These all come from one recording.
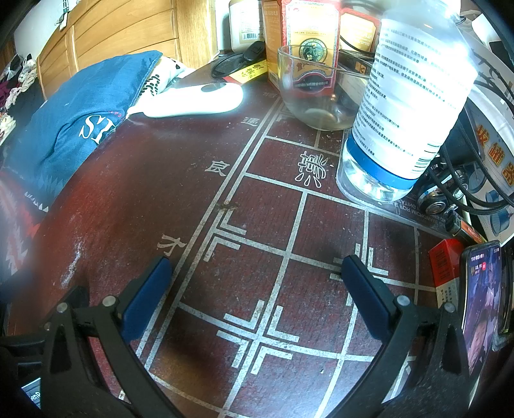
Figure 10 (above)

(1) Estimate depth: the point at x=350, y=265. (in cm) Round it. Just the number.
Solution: 9
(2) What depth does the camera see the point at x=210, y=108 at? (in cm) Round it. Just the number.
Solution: 19
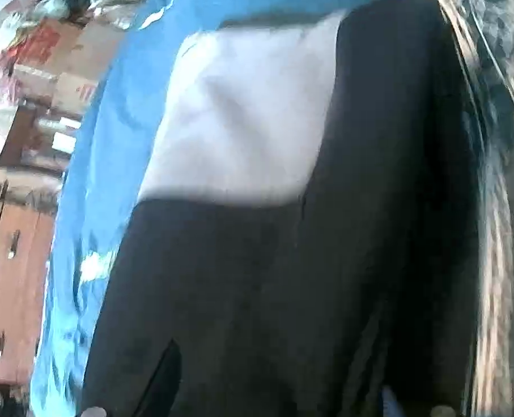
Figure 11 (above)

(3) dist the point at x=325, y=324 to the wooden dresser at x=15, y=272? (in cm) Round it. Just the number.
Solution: 157
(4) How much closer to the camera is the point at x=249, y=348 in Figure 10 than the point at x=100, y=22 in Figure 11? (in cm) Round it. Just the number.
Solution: 161
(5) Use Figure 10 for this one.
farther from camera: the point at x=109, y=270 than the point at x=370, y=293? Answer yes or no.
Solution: yes
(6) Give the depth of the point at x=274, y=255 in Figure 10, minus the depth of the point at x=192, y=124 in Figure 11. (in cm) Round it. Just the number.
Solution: -9
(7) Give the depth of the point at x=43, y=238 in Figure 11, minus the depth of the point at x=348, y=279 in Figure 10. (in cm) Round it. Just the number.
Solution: 123
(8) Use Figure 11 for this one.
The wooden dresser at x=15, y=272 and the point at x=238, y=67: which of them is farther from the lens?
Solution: wooden dresser at x=15, y=272
